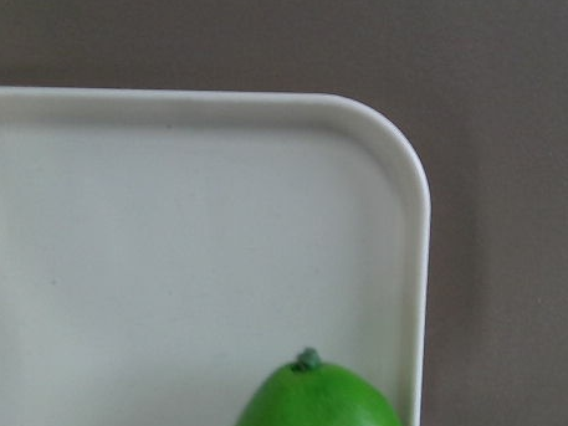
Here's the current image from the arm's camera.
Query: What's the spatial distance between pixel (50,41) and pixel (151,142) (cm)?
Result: I'd say 4.7 cm.
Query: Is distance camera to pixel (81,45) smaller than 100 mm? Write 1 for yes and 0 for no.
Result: 0
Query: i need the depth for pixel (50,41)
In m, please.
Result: Pixel (50,41) sits about 0.198 m away.
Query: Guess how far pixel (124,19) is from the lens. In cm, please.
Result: Somewhere near 19.4 cm.
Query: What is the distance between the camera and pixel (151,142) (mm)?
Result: Estimated at 197 mm.
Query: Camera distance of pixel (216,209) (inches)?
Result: Around 7.7 in.
